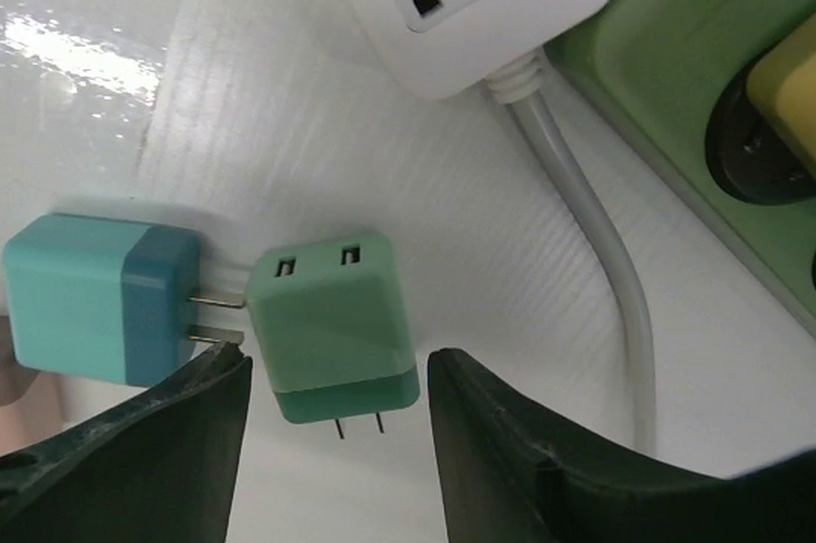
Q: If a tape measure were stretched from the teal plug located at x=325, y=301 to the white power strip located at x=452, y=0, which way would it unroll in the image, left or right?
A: right
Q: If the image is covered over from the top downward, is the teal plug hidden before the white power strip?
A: no
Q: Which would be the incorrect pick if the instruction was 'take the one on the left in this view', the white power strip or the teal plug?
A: the white power strip
